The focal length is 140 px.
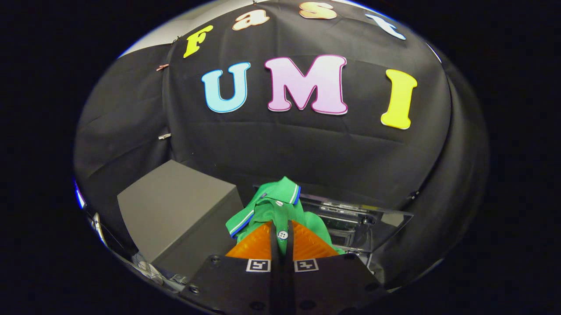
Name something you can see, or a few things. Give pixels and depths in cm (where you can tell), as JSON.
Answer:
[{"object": "grey box", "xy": [175, 210], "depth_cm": 21.4}, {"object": "green shirt", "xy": [274, 208]}, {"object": "washing machine", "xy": [363, 223]}]

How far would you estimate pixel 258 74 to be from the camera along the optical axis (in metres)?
0.530

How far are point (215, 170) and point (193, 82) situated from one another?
74.5cm

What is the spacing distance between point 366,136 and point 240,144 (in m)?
0.652

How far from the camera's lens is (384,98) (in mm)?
430

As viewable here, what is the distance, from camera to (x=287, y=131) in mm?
650

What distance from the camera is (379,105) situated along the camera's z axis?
1.498 feet

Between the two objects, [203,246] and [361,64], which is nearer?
[203,246]

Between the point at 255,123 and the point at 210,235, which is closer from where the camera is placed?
the point at 210,235

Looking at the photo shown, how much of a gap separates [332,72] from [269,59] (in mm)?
290

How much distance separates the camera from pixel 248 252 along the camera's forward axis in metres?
0.077

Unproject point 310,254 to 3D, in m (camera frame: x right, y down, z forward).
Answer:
(0.018, 0.076, 0.075)

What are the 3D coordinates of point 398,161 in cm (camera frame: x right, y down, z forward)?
(58.1, 1.0, 54.6)

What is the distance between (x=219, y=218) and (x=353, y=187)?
2.236 feet

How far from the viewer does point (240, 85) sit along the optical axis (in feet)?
1.906

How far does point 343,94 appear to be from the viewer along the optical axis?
48.6 cm

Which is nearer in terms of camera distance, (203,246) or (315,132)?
(203,246)

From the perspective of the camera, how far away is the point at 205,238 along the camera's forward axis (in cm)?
21.4
